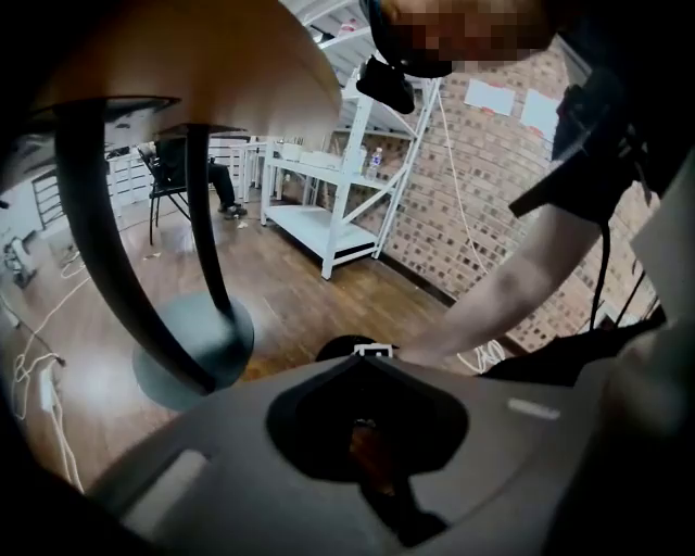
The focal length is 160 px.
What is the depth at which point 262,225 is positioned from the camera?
135.0 centimetres

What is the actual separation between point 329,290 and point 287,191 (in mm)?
1659

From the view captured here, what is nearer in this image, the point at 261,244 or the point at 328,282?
the point at 328,282

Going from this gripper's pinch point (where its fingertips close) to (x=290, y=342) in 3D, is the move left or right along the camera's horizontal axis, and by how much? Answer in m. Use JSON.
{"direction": "left", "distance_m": 0.257}

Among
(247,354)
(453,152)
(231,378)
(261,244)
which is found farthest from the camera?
(261,244)

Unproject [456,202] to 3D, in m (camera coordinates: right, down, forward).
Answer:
(0.632, -0.455, 0.839)

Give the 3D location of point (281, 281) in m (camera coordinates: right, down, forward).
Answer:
(-0.390, 0.023, 0.869)

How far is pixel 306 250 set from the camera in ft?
3.883

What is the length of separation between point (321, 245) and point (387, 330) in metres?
0.595

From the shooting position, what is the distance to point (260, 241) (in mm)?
1138

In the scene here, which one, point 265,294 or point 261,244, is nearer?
point 265,294

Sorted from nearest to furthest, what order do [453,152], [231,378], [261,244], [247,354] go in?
[231,378] → [247,354] → [453,152] → [261,244]

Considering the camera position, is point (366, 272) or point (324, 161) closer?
point (324, 161)

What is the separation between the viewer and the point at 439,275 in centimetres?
105.8

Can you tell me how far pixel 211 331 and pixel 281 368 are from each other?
0.339m

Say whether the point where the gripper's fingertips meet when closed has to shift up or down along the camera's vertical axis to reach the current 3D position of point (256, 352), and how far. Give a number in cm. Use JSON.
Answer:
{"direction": "down", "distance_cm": 23.2}

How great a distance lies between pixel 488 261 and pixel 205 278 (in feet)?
4.708

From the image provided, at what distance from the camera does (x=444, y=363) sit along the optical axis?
69.2cm

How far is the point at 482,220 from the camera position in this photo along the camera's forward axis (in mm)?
773

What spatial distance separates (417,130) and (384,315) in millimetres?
1151

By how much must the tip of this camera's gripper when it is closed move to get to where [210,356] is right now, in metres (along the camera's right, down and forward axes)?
(-0.531, 0.239, 0.347)

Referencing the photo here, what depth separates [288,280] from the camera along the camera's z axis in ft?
2.921

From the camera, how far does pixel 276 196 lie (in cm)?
195.5

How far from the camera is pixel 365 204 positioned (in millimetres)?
867

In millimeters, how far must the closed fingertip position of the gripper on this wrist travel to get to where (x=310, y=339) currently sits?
606

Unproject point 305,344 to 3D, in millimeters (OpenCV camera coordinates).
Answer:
(-188, 274, 626)

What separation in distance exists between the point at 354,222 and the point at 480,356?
1.355 metres
